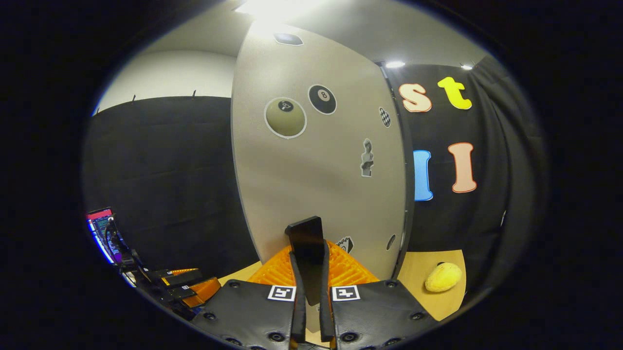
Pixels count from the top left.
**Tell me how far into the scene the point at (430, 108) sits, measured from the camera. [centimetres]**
59.6cm.

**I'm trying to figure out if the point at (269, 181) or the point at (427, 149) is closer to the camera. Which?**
The point at (269, 181).

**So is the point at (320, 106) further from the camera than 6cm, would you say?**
Yep.

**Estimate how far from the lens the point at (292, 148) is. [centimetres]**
13.2cm.

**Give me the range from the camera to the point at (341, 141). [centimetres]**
16.8cm.

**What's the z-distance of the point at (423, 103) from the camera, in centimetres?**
61.0cm.

